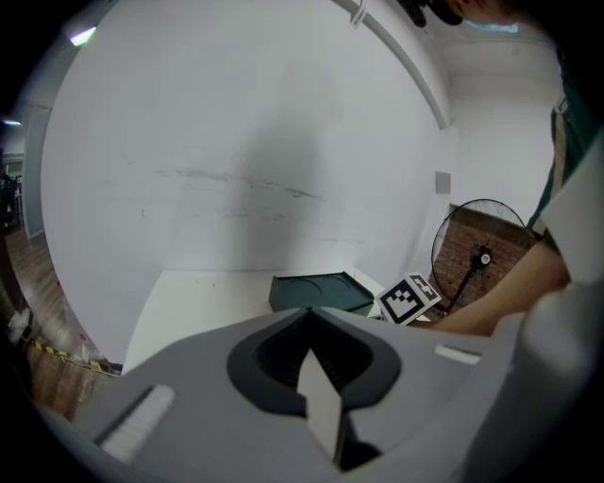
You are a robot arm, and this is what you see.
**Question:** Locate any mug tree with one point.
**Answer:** I can't spot any mug tree.

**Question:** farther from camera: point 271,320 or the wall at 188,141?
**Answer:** the wall at 188,141

